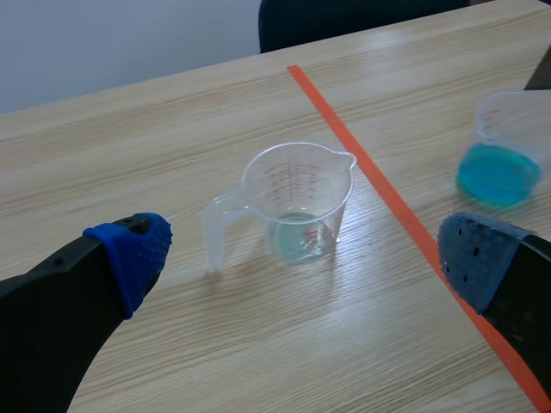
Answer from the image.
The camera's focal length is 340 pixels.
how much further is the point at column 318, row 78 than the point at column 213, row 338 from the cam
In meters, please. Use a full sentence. How much farther the point at column 318, row 78 is than the point at column 213, row 338 from the camera: 0.240 metres.
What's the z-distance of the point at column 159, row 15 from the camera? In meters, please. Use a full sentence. The point at column 159, row 15 sits 0.920 metres from the camera.
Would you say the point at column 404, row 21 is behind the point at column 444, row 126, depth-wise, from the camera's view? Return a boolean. true
